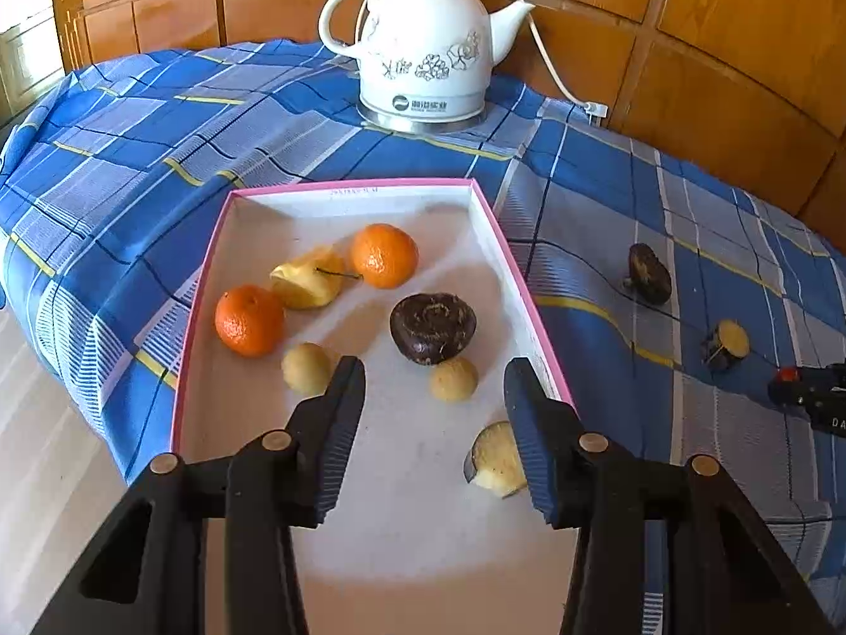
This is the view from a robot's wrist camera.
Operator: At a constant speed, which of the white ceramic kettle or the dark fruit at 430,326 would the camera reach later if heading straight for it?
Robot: The white ceramic kettle
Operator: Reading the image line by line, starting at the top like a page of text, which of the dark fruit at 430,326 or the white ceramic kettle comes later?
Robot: The dark fruit
